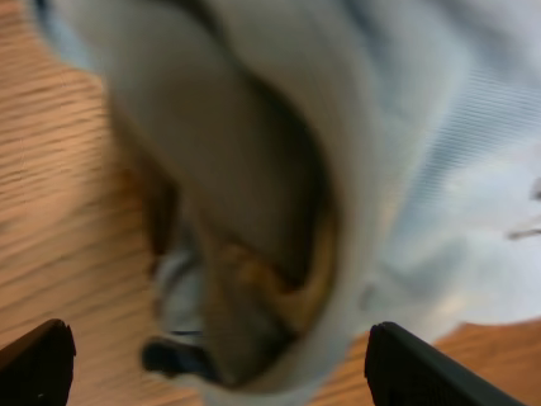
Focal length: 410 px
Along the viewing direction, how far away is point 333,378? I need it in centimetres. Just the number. 25.1
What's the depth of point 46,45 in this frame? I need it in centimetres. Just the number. 17.1
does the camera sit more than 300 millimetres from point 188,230 No.
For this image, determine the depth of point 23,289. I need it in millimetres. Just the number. 190
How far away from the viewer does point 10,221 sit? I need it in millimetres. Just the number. 182
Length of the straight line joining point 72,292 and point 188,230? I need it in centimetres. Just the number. 6.9
